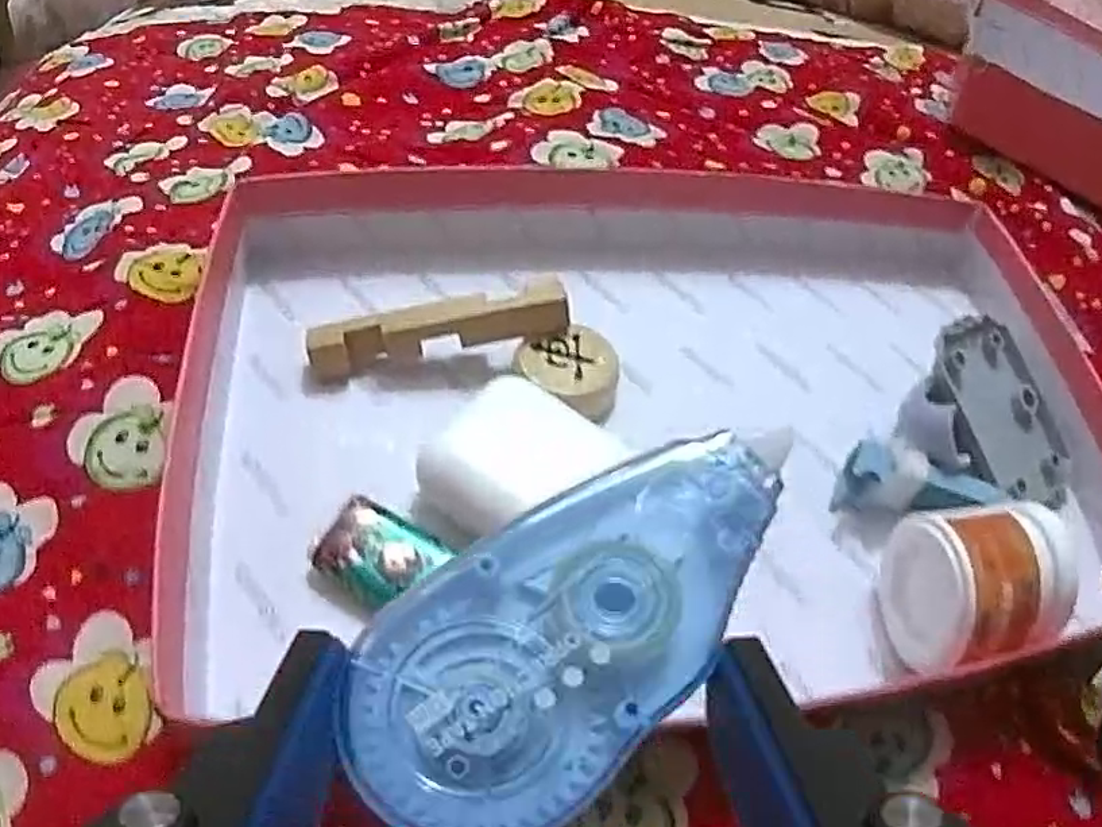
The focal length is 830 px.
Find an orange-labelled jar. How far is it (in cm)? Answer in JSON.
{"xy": [982, 586], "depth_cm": 17.1}
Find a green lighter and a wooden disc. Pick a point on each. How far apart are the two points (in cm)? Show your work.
Green lighter: at (378, 552), depth ≈ 19.5 cm
Wooden disc: at (567, 370), depth ≈ 23.3 cm
Gap in the image plane ≈ 6.6 cm
Depth gap = 23.3 - 19.5 = 3.8 cm
Distance = √(gap in the image plane² + depth gap²) = √(6.6² + 3.8²) = 7.6 cm
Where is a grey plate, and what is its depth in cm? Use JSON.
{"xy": [1009, 410], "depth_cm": 24.0}
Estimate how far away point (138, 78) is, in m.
0.416
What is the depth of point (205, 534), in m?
0.198
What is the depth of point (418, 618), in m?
0.113
